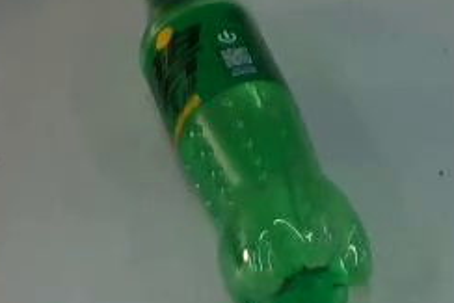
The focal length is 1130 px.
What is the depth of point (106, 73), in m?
0.585
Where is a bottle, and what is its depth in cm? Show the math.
Location: (293, 235)
Edges: (183, 162), (296, 106)
Apparent span = √((296 - 183)² + (162 - 106)²) = 126 px
Actual span ≈ 5.5 cm
Distance from the camera = focal length · actual span / apparent span = 1130 · 5.5 / 126 = 49.3 cm
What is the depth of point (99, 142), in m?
0.552
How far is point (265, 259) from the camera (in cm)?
45.0
